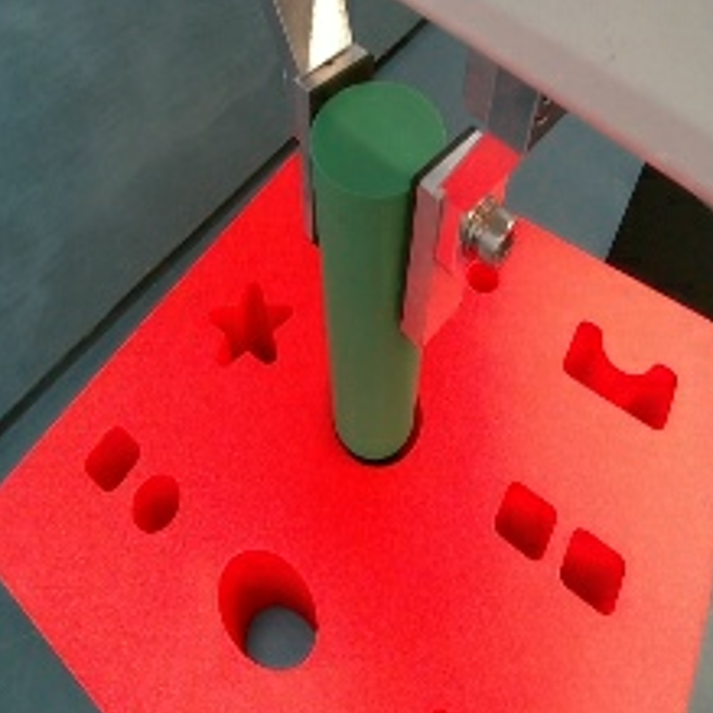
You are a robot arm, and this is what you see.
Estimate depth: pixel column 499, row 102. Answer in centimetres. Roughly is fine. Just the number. 10
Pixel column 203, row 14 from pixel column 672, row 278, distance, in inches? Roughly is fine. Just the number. 12
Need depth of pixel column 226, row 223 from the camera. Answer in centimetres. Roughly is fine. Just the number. 33
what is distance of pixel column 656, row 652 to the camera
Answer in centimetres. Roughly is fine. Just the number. 16
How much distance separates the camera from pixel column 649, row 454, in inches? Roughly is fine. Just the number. 8
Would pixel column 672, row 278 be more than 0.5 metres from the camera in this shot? nope
